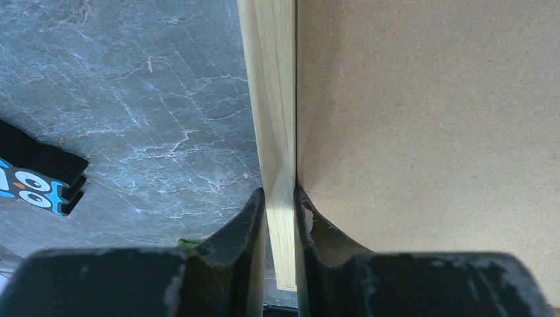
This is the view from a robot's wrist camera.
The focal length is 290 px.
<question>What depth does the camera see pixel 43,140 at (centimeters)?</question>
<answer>15.9</answer>
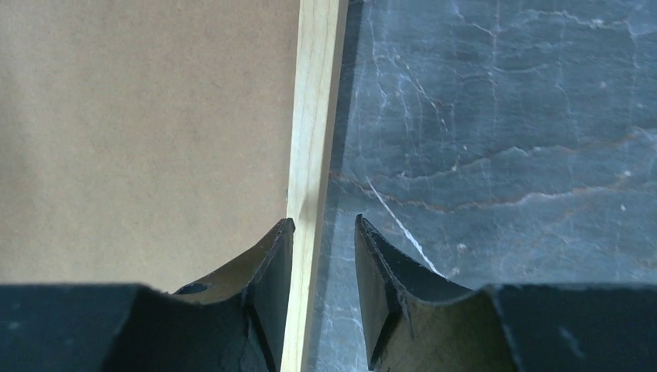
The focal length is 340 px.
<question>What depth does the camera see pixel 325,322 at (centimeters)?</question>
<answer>20.0</answer>
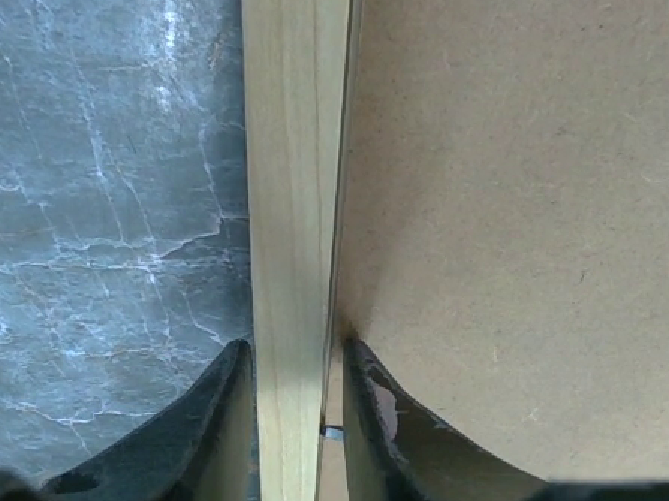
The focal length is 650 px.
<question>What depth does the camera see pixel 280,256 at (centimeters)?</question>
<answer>13.0</answer>
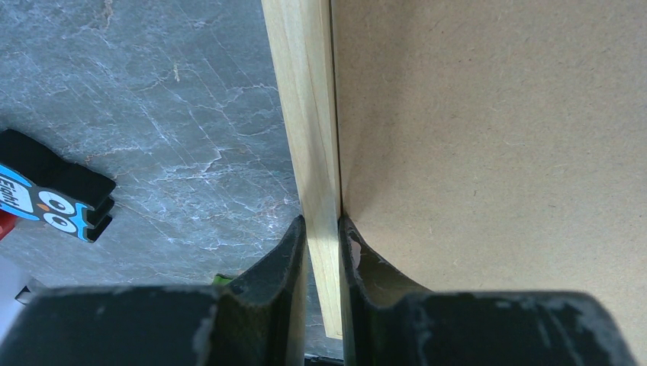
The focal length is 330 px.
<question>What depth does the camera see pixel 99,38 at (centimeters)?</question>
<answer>11.3</answer>
